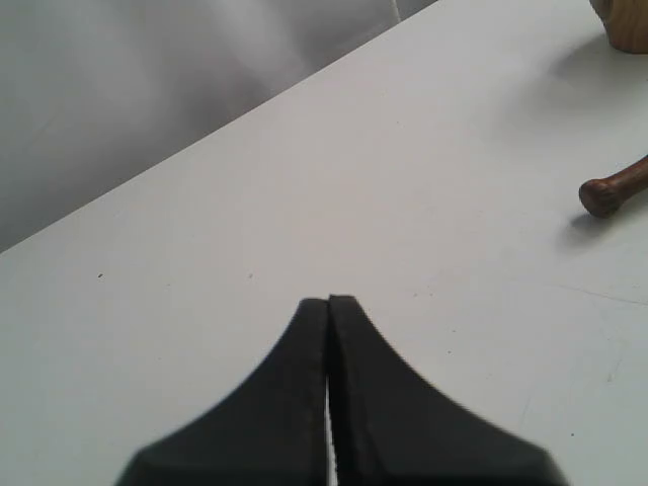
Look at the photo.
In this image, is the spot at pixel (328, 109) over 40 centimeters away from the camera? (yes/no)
yes
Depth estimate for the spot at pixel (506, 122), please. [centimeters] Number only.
40.0
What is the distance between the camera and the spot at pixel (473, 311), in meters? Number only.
0.291
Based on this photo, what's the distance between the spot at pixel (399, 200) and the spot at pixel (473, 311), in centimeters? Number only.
12.2
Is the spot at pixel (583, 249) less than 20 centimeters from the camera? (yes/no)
no
